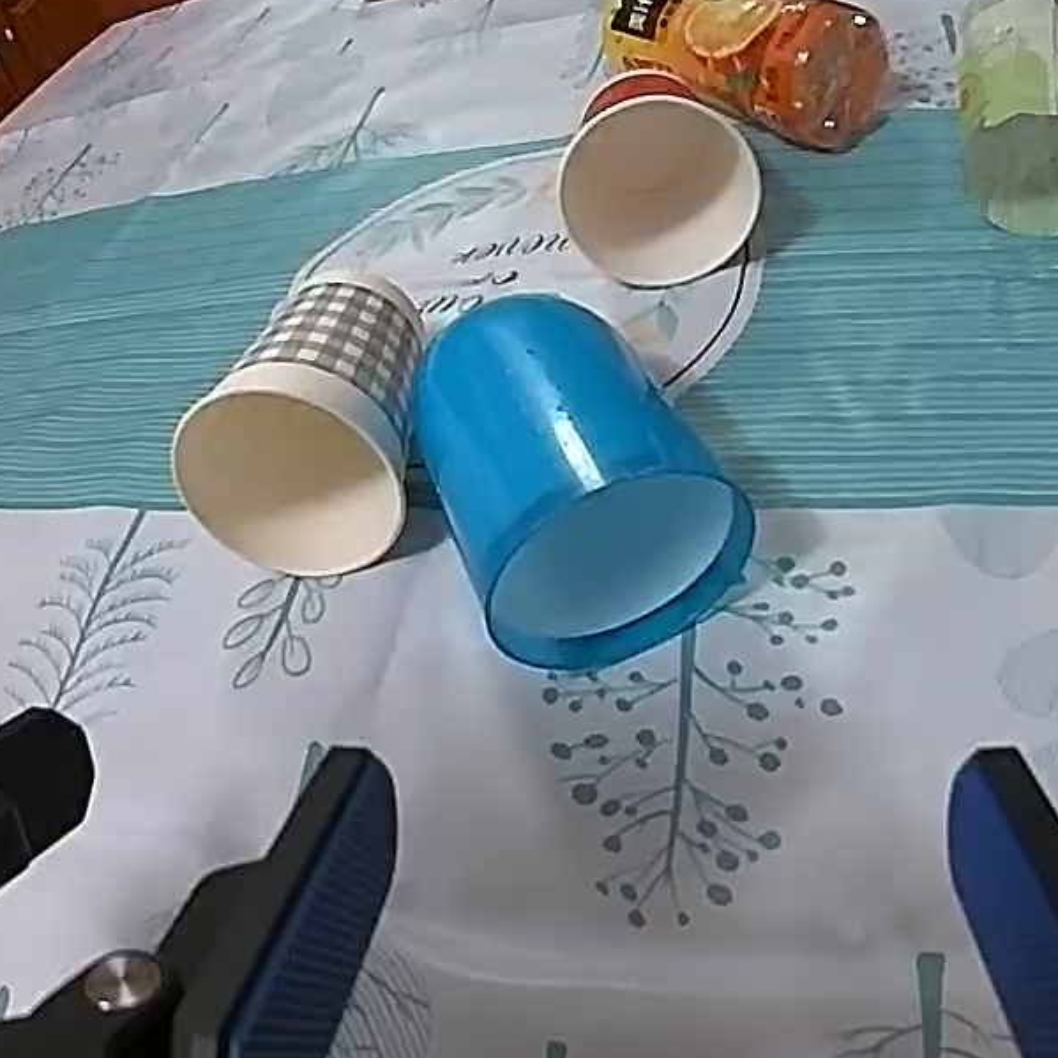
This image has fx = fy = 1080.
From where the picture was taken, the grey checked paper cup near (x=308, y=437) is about 30.4 cm away.
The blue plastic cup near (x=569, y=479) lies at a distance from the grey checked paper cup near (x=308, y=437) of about 9.6 cm.
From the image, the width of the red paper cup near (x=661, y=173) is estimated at 7.2 cm.
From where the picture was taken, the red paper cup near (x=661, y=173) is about 37.4 cm away.
